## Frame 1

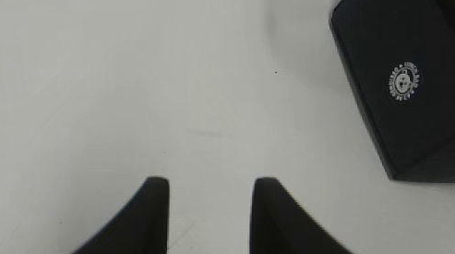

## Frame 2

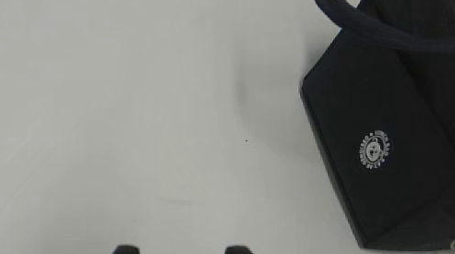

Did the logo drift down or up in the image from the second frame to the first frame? up
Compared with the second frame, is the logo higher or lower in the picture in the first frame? higher
